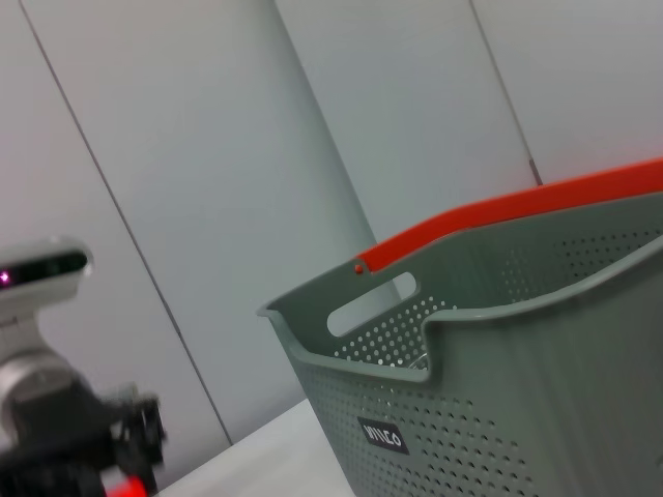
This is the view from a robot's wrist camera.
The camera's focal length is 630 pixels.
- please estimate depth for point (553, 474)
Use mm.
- 299 mm
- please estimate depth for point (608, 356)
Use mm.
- 273 mm
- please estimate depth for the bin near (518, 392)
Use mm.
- 291 mm
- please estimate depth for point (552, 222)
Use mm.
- 567 mm
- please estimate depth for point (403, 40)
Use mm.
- 687 mm
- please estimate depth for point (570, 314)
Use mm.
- 265 mm
